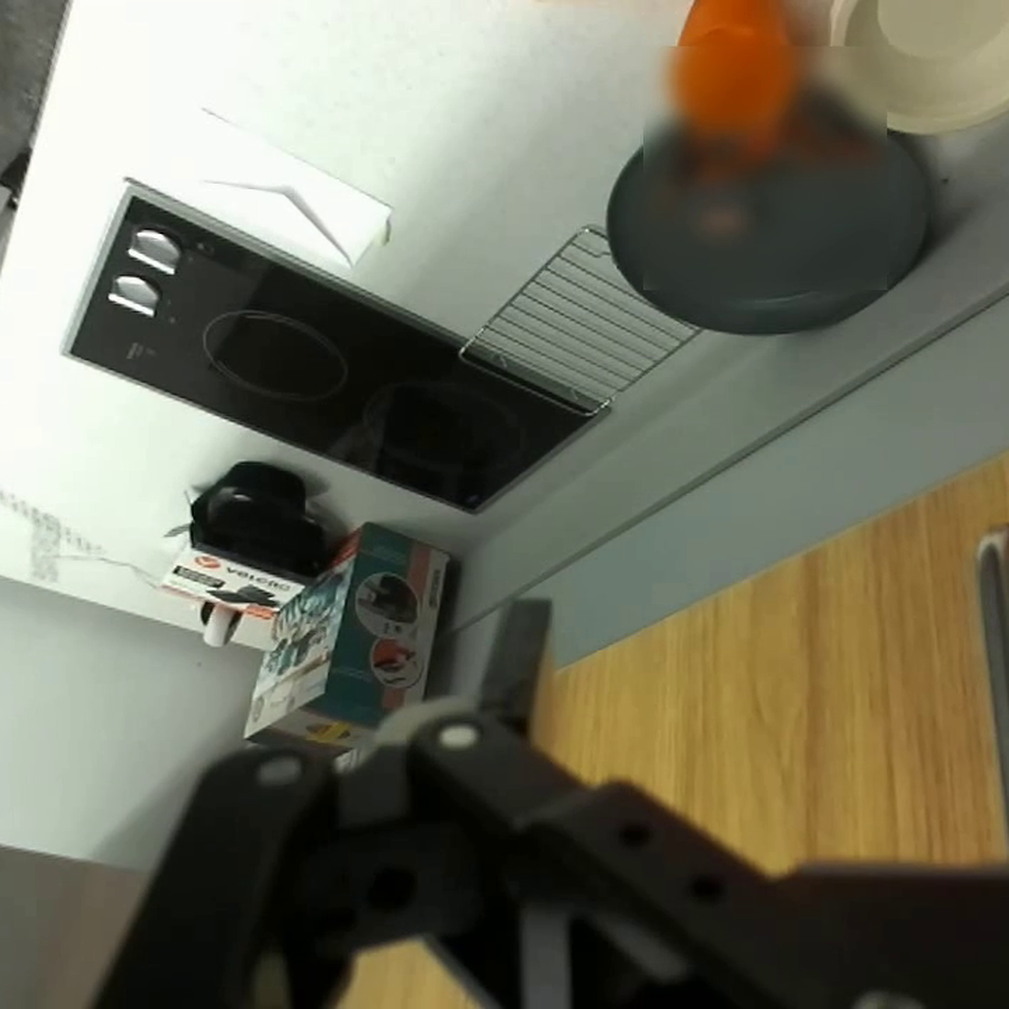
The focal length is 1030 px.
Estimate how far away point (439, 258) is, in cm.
94.2
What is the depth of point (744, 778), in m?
0.282
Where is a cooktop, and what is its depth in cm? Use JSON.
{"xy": [223, 324], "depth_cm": 104.4}
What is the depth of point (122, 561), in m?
1.558
